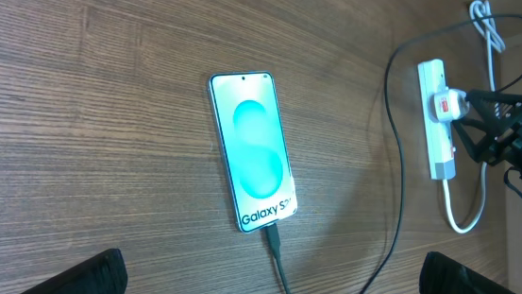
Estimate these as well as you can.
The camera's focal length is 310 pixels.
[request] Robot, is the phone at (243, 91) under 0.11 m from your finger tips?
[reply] no
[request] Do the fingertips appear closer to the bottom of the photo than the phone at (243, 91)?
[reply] yes
